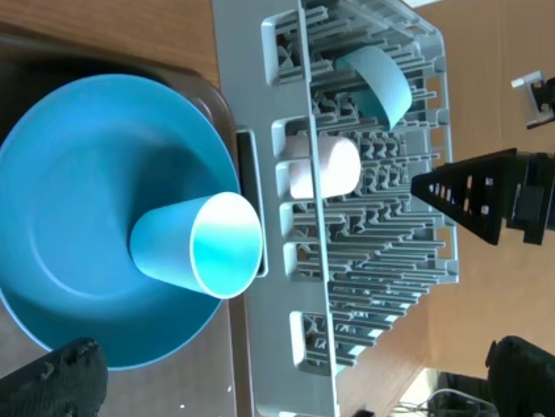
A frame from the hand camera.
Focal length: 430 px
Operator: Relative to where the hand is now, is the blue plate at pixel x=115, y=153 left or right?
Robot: left
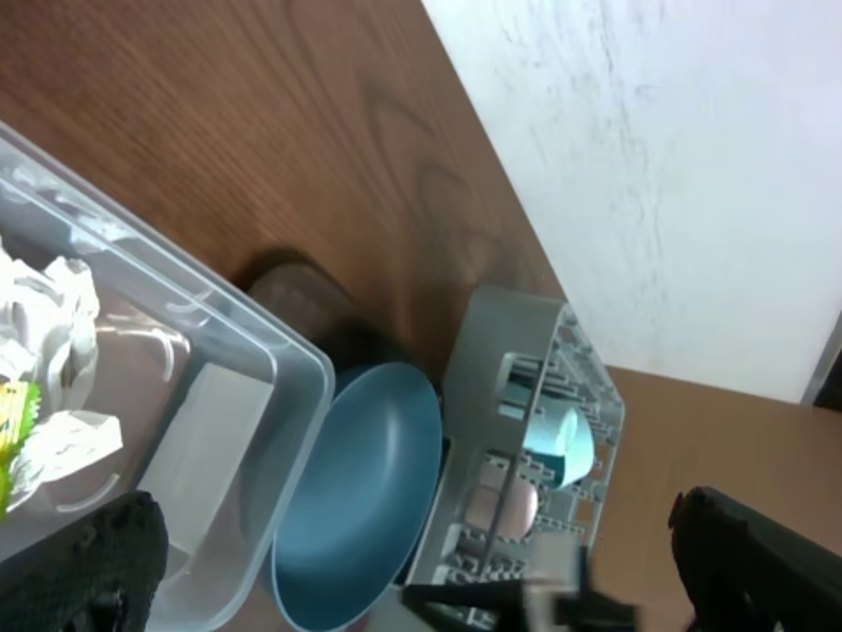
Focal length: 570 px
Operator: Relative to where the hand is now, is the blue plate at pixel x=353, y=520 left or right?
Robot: left
